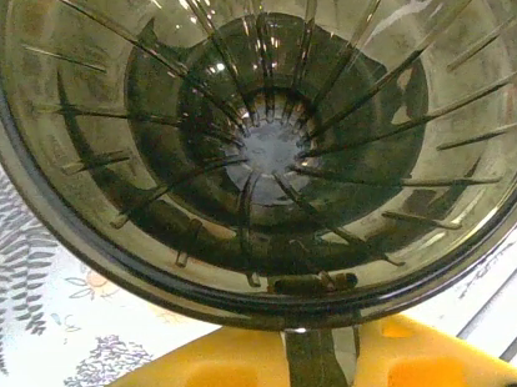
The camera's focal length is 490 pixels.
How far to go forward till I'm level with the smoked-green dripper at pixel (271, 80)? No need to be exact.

Approx. 7 cm

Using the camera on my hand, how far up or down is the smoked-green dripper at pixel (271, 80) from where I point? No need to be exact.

3 cm up

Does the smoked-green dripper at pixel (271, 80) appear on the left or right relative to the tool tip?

Left

